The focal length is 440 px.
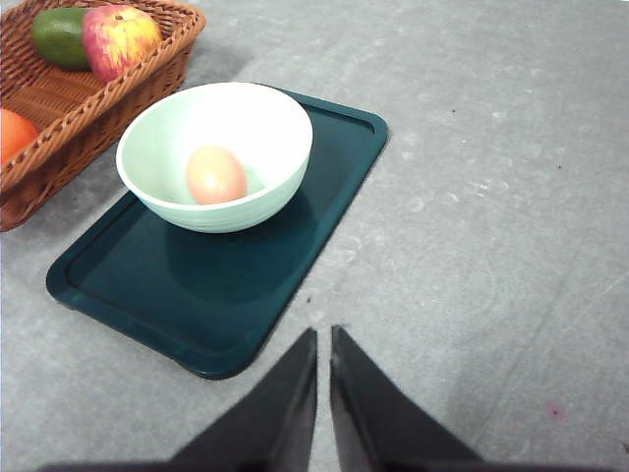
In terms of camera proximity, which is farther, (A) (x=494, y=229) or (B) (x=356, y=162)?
(B) (x=356, y=162)

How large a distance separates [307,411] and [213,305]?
212 millimetres

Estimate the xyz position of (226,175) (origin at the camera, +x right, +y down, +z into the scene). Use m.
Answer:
(-0.068, -0.042, 0.315)

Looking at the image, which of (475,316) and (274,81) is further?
(274,81)

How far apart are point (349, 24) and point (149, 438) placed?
18.53 inches

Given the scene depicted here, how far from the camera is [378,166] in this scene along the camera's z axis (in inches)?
14.77

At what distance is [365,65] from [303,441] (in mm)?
442

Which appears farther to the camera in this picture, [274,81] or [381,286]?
[274,81]

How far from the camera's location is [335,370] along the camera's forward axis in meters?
0.101

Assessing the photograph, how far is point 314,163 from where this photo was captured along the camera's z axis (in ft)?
1.232

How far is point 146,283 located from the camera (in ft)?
1.005

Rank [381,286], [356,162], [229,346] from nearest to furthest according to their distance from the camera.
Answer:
[229,346]
[381,286]
[356,162]

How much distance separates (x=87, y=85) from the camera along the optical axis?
0.443 m

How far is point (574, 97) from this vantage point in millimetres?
424

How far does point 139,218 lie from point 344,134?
186 millimetres

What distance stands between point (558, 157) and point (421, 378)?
232 millimetres

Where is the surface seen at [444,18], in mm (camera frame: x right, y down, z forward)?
(143, -254, 525)

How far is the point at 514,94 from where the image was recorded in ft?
1.410

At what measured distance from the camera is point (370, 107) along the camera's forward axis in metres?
0.425

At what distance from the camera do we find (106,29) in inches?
14.83

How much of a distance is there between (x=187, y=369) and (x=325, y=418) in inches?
3.45

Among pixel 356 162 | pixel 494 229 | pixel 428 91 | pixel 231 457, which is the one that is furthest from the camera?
pixel 428 91

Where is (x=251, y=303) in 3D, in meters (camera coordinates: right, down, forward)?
(-0.048, 0.045, 0.294)
